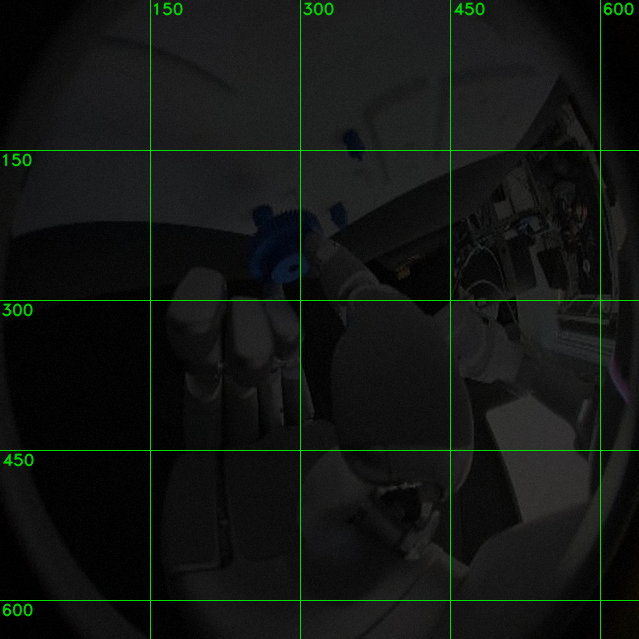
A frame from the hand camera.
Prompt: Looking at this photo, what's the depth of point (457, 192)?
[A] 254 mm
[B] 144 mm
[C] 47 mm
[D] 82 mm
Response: A

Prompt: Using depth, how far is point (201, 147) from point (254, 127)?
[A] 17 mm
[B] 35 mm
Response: B

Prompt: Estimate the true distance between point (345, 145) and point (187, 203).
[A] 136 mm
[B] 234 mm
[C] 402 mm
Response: A

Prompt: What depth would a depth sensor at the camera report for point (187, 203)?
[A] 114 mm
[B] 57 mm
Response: A

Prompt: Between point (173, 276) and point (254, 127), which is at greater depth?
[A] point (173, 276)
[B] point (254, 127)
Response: A

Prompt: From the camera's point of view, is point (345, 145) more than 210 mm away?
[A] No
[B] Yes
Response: A

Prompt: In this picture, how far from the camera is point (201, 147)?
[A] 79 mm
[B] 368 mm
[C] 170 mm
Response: A

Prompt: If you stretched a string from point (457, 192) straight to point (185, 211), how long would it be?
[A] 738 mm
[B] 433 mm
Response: B

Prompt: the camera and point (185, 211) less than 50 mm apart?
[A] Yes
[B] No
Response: B

